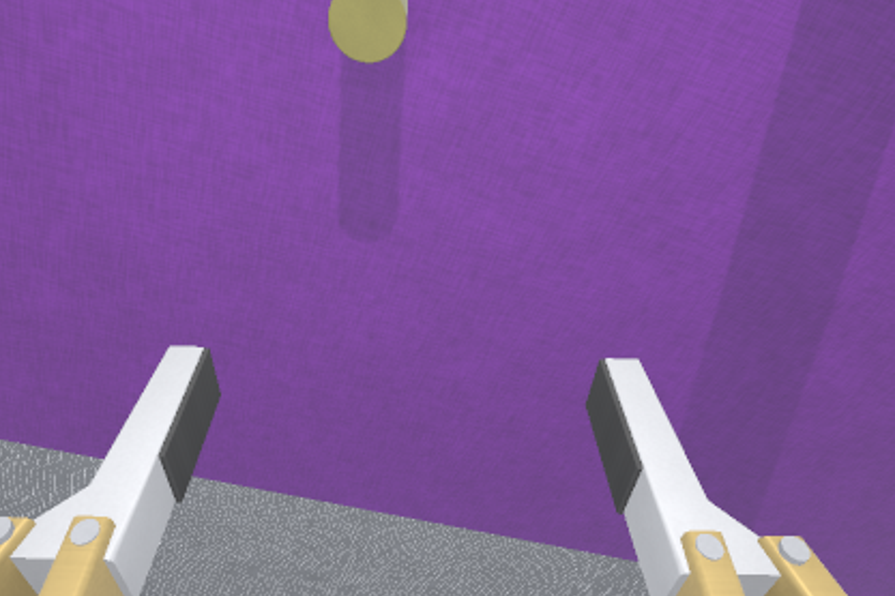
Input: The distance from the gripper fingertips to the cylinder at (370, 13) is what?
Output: 21.5 centimeters.
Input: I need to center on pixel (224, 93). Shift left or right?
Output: Left.
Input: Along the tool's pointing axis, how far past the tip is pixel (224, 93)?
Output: 28.2 centimeters.
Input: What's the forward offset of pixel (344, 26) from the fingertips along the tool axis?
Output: 21.0 centimeters.
